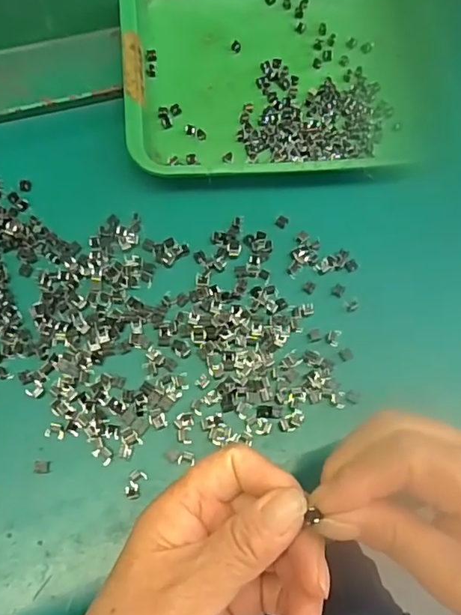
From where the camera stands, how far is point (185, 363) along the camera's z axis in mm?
286

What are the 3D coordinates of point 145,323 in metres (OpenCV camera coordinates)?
(-0.048, 0.009, 0.291)

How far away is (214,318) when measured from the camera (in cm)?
29.4

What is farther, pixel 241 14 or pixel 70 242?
pixel 241 14

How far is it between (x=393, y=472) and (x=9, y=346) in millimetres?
205

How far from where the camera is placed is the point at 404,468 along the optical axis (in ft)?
0.618

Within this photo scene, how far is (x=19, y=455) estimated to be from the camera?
26.2cm

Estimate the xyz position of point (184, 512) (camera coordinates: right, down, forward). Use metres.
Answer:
(-0.019, 0.085, 0.212)

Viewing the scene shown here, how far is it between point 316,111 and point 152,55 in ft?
0.384

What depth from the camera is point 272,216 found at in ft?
1.067

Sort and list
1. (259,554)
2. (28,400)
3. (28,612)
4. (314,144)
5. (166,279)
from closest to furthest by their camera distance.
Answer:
1. (259,554)
2. (28,612)
3. (28,400)
4. (166,279)
5. (314,144)

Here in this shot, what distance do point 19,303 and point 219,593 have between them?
0.615ft

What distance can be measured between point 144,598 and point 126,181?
23.5 centimetres

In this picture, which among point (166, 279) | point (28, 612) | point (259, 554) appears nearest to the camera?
point (259, 554)

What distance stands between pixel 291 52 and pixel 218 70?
53 mm

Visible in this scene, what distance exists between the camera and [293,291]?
12.12 inches

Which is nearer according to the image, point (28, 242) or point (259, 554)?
point (259, 554)

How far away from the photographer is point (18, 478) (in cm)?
25.8

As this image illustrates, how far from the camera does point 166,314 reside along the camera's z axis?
0.294 meters

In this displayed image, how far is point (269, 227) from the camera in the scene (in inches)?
12.73

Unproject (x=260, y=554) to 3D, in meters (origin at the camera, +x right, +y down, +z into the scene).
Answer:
(0.011, 0.094, 0.195)

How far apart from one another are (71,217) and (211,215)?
8.5cm

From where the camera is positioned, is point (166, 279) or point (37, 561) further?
point (166, 279)
